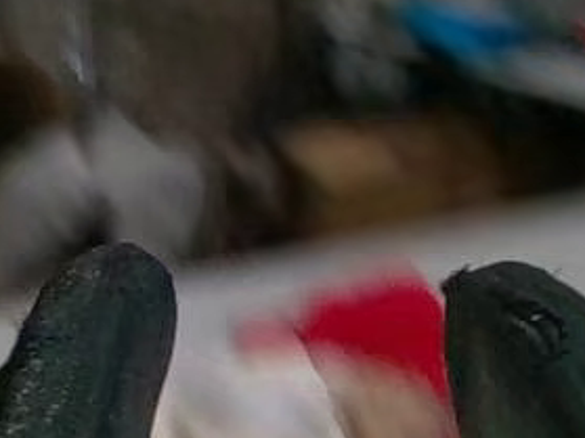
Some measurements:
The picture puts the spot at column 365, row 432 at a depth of 34.0 cm.
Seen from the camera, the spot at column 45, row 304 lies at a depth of 8.2 cm.
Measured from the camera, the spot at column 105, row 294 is 8.2 cm away.
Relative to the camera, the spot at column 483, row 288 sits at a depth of 9.2 cm.
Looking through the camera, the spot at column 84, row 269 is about 9.0 cm away.
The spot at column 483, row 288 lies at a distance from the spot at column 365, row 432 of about 26.0 cm.
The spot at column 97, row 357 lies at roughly 7.2 cm from the camera.
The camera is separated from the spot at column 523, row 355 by 7.9 cm.
